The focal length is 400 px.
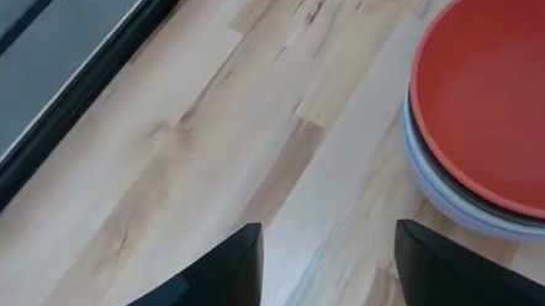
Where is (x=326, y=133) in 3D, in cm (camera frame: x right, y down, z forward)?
(4.8, -1.7, 35.5)

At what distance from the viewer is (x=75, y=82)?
40.6 centimetres

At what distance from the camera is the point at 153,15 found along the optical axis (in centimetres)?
43.3

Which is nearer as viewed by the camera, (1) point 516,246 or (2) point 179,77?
(1) point 516,246

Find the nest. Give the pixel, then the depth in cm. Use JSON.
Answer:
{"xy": [544, 90], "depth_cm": 26.0}

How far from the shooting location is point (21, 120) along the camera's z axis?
1524 millimetres

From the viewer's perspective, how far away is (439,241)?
88 millimetres

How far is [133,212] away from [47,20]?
1.721 m

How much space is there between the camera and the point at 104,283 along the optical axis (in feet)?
1.086

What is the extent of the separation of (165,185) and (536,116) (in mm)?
295

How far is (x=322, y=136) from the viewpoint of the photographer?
354mm

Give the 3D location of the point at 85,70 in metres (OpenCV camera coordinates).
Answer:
(-0.187, -0.082, 0.410)

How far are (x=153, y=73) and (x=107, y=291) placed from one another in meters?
0.213

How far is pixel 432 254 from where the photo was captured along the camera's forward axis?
8.0 cm

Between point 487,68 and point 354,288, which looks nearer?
point 487,68

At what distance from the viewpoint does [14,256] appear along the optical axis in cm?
35.4

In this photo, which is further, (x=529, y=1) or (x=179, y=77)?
(x=179, y=77)

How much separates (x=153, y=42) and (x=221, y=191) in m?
0.189
